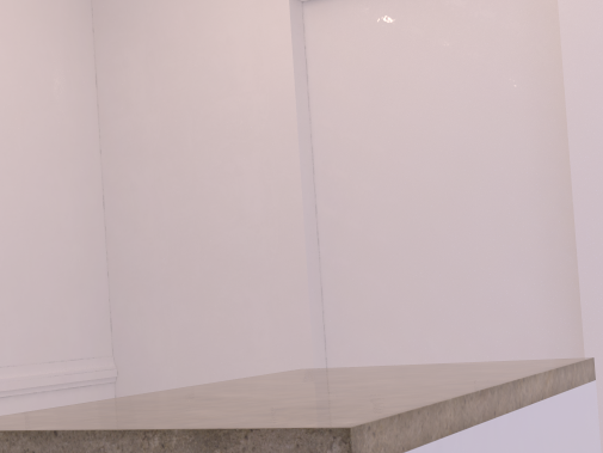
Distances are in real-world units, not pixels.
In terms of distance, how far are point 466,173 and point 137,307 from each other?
1798 mm

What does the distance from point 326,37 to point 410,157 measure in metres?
0.73

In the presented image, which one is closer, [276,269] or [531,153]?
[531,153]

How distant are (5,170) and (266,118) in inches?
49.1

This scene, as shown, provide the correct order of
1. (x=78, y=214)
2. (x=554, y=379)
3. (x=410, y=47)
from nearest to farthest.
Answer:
(x=554, y=379) < (x=410, y=47) < (x=78, y=214)

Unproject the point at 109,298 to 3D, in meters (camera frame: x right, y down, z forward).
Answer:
(-1.00, 0.37, 5.45)

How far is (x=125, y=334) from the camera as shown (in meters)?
5.39

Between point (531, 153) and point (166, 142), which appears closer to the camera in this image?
point (531, 153)

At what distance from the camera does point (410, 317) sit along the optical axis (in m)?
4.84

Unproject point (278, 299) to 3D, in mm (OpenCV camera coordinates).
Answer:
(-108, 345, 4999)

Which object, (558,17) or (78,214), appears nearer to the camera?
(558,17)

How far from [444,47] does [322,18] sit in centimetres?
64

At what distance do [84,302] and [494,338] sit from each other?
2031mm

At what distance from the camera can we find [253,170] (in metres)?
5.09

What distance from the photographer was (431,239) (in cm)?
482

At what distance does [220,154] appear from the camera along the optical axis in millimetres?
5184

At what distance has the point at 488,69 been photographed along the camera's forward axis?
4.74m

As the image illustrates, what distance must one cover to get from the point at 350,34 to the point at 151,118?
110 centimetres

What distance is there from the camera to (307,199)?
5014 mm

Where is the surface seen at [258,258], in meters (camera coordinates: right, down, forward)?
(-0.21, 0.15, 5.06)

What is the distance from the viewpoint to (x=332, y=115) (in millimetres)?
5073

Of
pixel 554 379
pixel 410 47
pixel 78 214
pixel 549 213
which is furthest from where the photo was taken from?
pixel 78 214

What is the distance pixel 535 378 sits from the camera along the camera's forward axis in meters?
1.71
